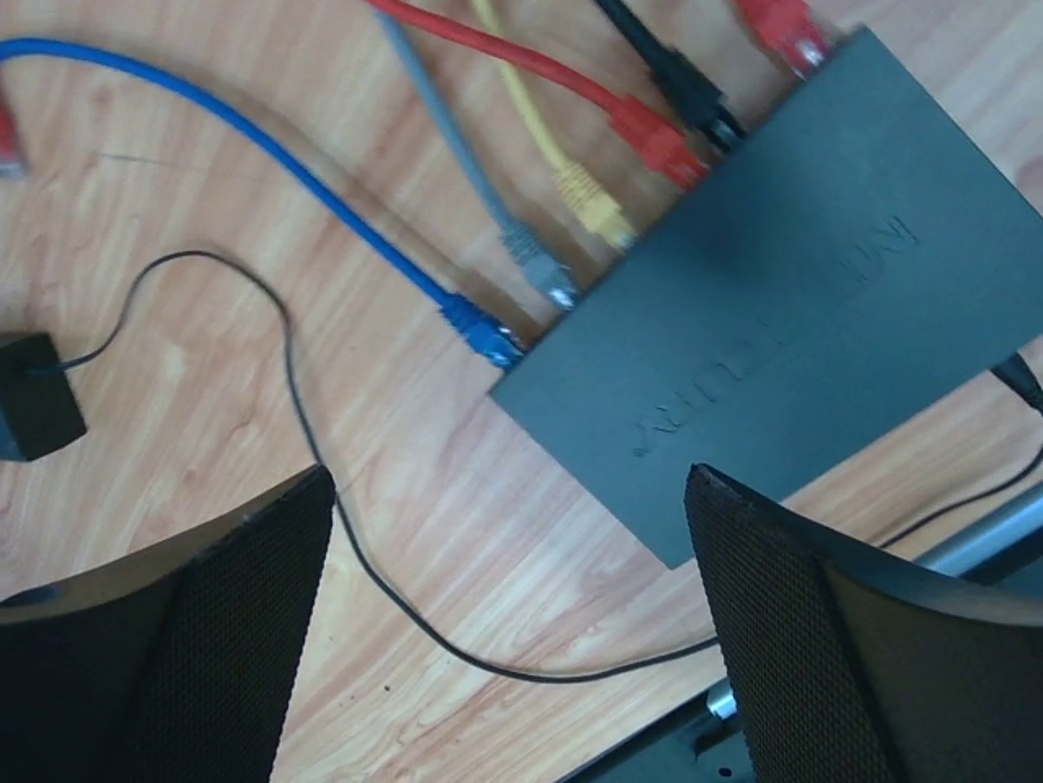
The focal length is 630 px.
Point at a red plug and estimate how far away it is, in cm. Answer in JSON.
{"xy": [660, 145], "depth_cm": 19.1}
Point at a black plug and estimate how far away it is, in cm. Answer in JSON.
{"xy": [693, 97], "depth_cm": 18.4}
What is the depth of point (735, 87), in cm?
19.4
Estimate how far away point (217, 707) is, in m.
0.088
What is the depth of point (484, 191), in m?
0.219
